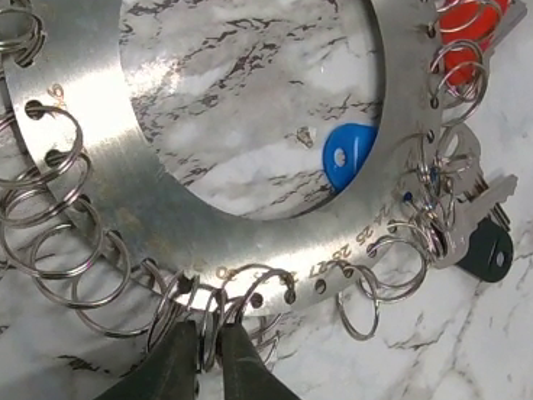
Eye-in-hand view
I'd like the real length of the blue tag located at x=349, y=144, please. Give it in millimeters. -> 21 millimetres
